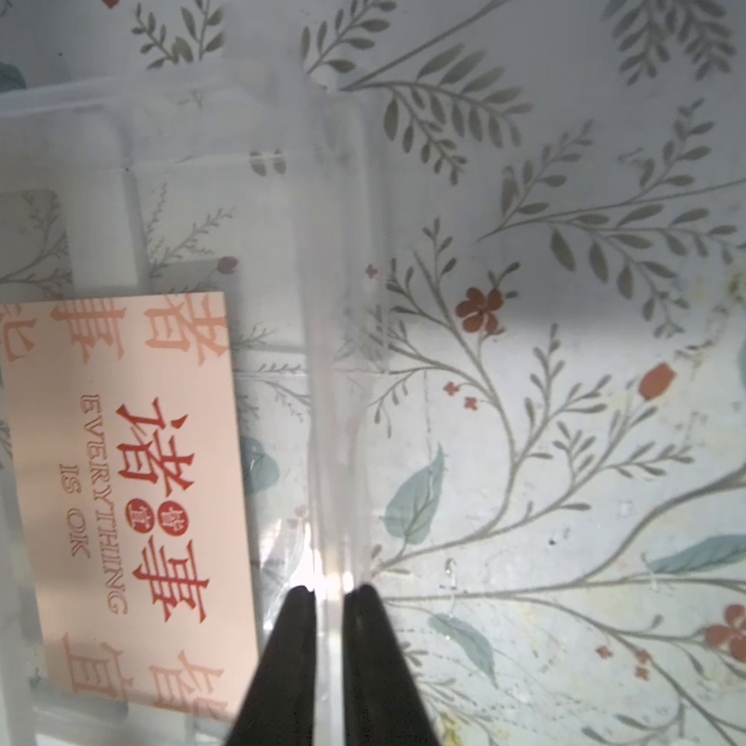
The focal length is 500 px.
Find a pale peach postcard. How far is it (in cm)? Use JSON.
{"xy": [118, 382], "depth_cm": 16.8}
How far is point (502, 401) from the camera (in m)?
0.143
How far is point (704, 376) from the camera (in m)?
0.128
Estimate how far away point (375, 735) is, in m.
0.061
